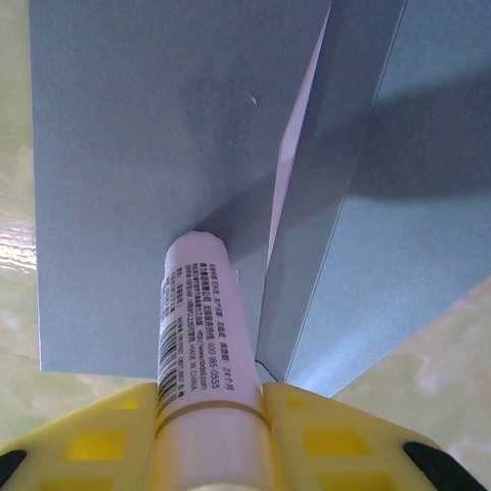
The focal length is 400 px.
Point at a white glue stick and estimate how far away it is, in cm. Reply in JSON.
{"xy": [211, 430], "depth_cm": 6.7}
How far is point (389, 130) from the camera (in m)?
0.14
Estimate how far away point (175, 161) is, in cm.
13.6
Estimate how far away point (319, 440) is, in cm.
6.5
